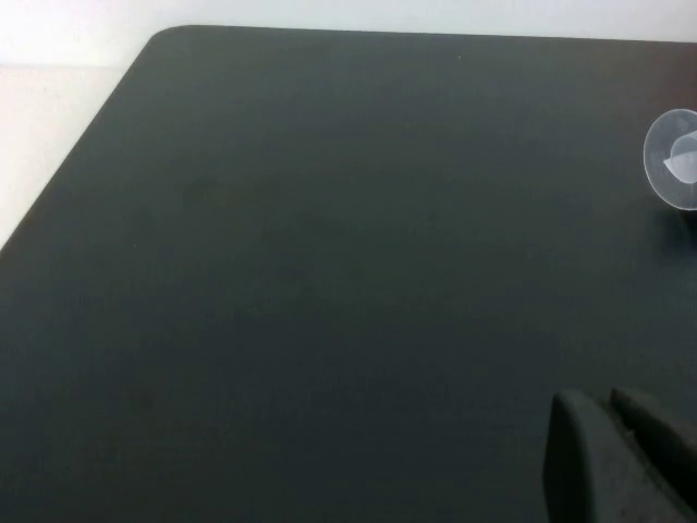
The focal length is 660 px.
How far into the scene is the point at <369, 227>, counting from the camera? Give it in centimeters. 32.0 cm.
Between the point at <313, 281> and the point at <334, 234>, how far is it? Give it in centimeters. 3.3 cm.
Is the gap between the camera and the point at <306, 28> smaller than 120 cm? Yes.
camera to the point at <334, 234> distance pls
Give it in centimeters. 31.6 cm.
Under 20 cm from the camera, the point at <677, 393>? No.
